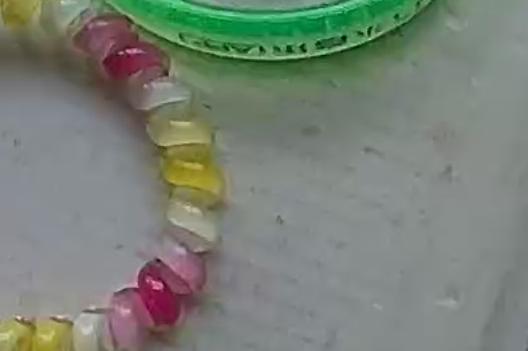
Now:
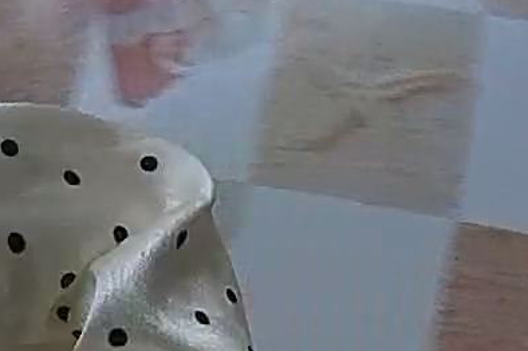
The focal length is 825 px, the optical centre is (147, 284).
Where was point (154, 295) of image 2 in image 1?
moved
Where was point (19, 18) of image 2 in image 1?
out of view
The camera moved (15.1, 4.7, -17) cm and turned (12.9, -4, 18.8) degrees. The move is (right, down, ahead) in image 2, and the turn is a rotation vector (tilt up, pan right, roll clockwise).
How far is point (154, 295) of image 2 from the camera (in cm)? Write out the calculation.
Same point in image 1: it moved, so can't triangulate
Depth by eye: about 11.3 cm
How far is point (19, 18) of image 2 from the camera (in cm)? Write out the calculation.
Same point in image 1: out of view, so can't triangulate
Depth by eye: about 28.3 cm
